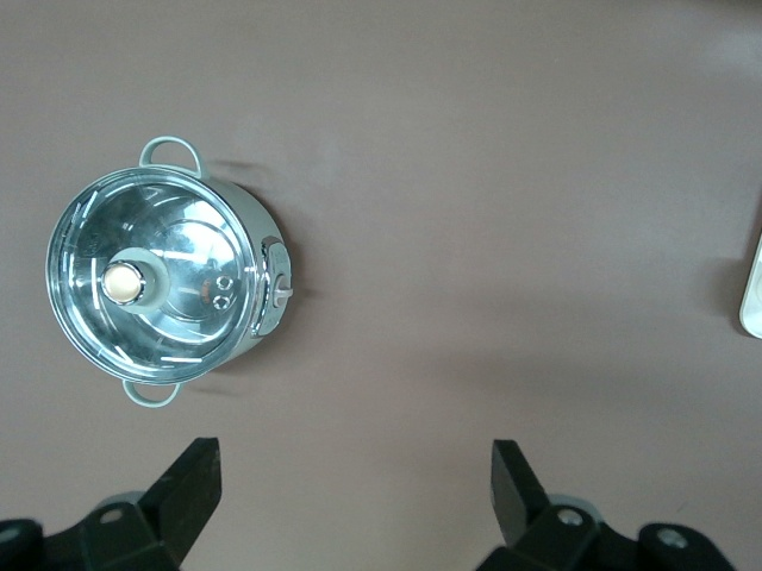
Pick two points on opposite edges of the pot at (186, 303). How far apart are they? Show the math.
Physical span: about 24.0 cm
Edges: (99, 179), (229, 359)
Apparent span = sqrt((229 - 99)^2 + (359 - 179)^2) = 222 px
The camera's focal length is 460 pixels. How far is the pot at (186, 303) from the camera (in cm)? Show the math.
Distance from the camera = focal length * physical span / apparent span = 460 * 24.0 / 222 = 49.7 cm
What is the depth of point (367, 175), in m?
0.61
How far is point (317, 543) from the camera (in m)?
0.68
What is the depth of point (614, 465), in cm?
63.4
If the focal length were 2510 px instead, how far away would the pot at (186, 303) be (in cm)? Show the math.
Distance from the camera = focal length * physical span / apparent span = 2510 * 24.0 / 222 = 271.4 cm
